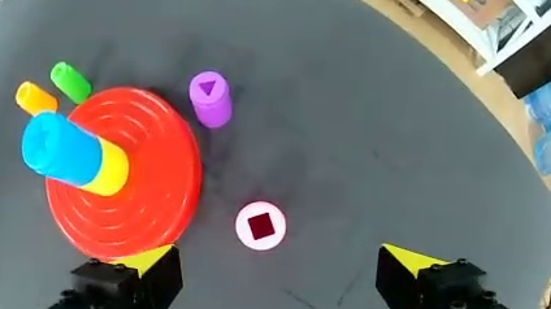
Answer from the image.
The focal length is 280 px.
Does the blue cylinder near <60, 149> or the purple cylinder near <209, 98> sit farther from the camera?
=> the purple cylinder
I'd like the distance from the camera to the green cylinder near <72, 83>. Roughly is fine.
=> approximately 8 in
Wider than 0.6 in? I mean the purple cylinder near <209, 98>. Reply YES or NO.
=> YES
